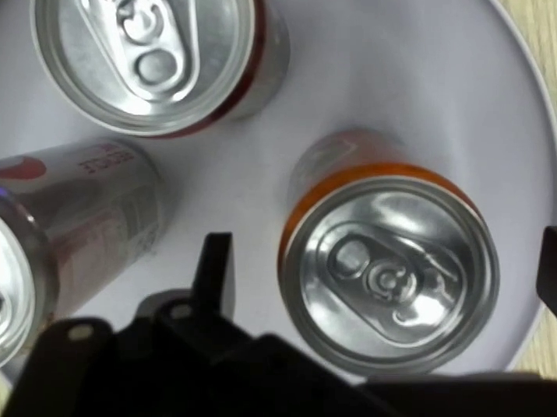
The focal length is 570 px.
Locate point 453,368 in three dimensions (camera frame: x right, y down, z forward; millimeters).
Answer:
(77, 70, 251)

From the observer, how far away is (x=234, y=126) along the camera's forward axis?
0.241 m

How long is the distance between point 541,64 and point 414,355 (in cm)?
14.4

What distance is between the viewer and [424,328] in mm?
146

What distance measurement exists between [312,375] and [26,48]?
0.206 meters

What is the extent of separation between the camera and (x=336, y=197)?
139 mm

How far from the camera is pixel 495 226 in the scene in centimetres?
23.8

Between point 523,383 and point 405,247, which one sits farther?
point 405,247

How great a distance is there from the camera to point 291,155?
0.242 m

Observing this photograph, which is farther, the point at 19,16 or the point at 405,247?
the point at 19,16

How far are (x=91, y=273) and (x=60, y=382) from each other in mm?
90

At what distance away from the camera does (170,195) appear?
9.86 inches

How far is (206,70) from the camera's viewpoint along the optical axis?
13.4 centimetres

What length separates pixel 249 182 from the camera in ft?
0.807

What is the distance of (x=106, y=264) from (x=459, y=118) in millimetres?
148

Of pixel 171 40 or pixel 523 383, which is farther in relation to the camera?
pixel 171 40

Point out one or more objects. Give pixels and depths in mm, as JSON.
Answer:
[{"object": "grey round plate", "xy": [438, 54], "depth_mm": 226}, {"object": "orange can", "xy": [388, 276], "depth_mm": 143}]

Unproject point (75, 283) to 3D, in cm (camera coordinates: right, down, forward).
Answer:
(-6.0, 2.2, 17.1)
